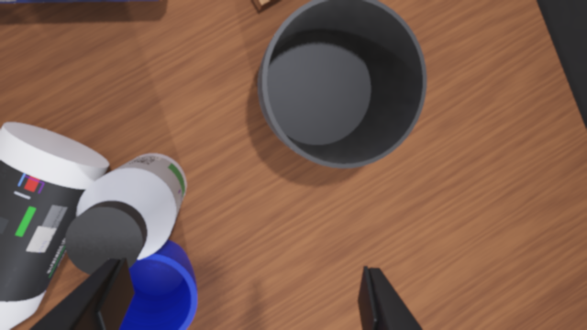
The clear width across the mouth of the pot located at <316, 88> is 0.097 m.
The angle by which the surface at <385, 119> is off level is 85 degrees.
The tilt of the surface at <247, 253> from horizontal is 0 degrees.
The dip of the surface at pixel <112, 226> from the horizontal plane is 0 degrees.
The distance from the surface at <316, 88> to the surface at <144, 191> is 0.161 m.
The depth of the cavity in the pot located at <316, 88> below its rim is 0.071 m.
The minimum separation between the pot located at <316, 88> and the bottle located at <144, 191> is 0.068 m.
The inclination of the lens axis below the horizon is 77 degrees.
